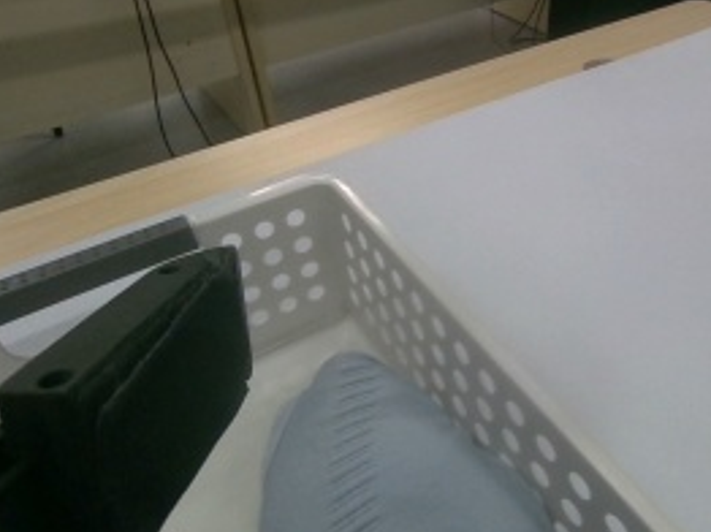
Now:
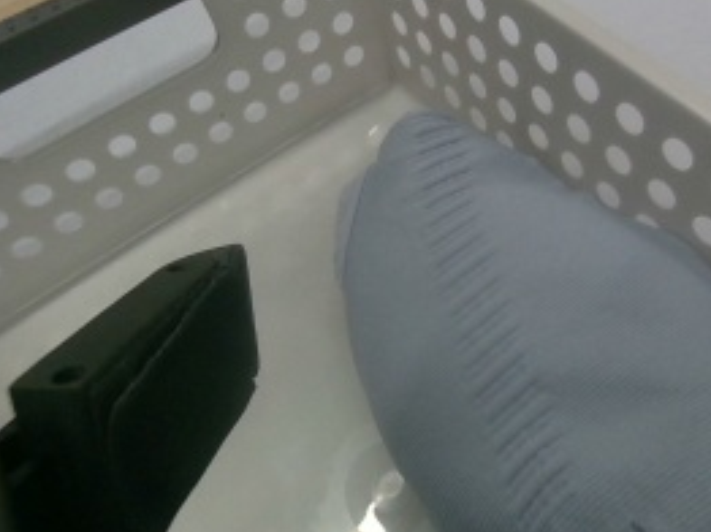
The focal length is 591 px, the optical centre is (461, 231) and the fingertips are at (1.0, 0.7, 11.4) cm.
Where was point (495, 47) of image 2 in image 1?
[409, 310]
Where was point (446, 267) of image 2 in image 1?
[338, 484]
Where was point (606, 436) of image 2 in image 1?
out of view
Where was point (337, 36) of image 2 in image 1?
[304, 279]
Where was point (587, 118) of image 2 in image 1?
[464, 375]
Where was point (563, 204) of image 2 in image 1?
[437, 440]
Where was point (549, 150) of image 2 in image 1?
[445, 392]
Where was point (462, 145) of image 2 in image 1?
[376, 382]
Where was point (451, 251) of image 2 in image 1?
[345, 470]
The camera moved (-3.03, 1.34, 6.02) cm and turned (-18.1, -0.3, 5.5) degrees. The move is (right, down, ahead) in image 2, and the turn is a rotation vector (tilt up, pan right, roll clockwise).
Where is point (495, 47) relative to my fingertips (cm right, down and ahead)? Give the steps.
Same point in image 1: (409, 310)
Lens distortion: small
Without the rotation = (409, 310) rotated by (18.1, 0.3, -5.5) degrees = (411, 126)
Parallax in x = 411 - 495 = -84 px
Pixels from centre = 411 - 461 = -50 px
Depth = (focal length * move right - pixels from centre * move ahead) / parallax = (591 * (-3.03) - (-50) * 6.02) / (-84) = (-1790.73 - (-301)) / (-84) = -1489.73 / (-84) = 17.7 cm
Right of the camera = (x - centre x) * depth / focal length = (495 - 461) * 17.7 / 591 = 1.0 cm
Down from the camera = (y - centre y) * depth / focal length = (47 - 231) * 17.7 / 591 = -5.5 cm
From the fingertips = (right, down, depth) - fingertips = (1.0, -5.5, 17.7) - (1.0, 0.7, 11.4) = (0.0, -6.2, 6.3) cm
Is that point where the fingertips would close? no
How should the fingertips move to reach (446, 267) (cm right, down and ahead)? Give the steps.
Same point in image 1: (338, 484)
Lens distortion: small
Without the rotation = (338, 484) rotated by (18.1, 0.3, -5.5) degrees = (365, 293)
Parallax in x = 365 - 446 = -81 px
Pixels from centre = 365 - 461 = -96 px
Depth = (focal length * move right - pixels from centre * move ahead) / parallax = (591 * (-3.03) - (-96) * 6.02) / (-81) = (-1790.73 - (-577.92)) / (-81) = -1212.81 / (-81) = 15.0 cm
Right of the camera = (x - centre x) * depth / focal length = (446 - 461) * 15.0 / 591 = -0.4 cm
Down from the camera = (y - centre y) * depth / focal length = (267 - 231) * 15.0 / 591 = 0.9 cm
From the fingertips = (right, down, depth) - fingertips = (-0.4, 0.9, 15.0) - (1.0, 0.7, 11.4) = (-1.4, 0.2, 3.6) cm
Is that point where the fingertips would close? no
